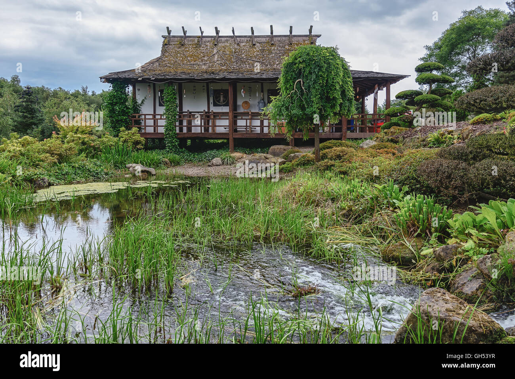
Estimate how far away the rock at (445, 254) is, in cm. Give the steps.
Edge pixels: (435, 256), (458, 245)
Physical size ≈ 31.7 cm
Apparent size = √((458 - 435)² + (256 - 245)²) = 25 px
Focal length ≈ 340 px
Distance = focal length × physical size / apparent size = 340 × 31.7 / 25 = 431.1 cm
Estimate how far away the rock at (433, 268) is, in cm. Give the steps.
Edge pixels: (424, 269), (441, 269)
Physical size ≈ 21.6 cm
Apparent size = 441 - 424 = 17 px
Distance = focal length × physical size / apparent size = 340 × 21.6 / 17 = 432.0 cm
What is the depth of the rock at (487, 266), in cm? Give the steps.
Edge pixels: (489, 254), (489, 280)
Physical size ≈ 27.2 cm
Apparent size = 280 - 254 = 26 px
Distance = focal length × physical size / apparent size = 340 × 27.2 / 26 = 355.7 cm
